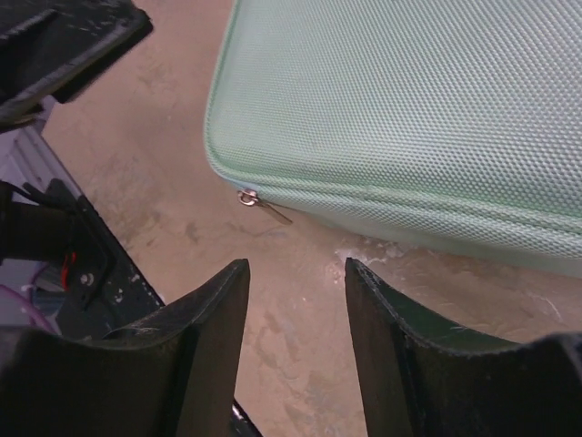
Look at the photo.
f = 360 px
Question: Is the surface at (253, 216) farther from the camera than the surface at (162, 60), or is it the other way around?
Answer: surface at (162, 60)

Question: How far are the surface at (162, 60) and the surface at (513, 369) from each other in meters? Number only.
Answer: 0.449

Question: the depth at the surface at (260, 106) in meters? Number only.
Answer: 0.177

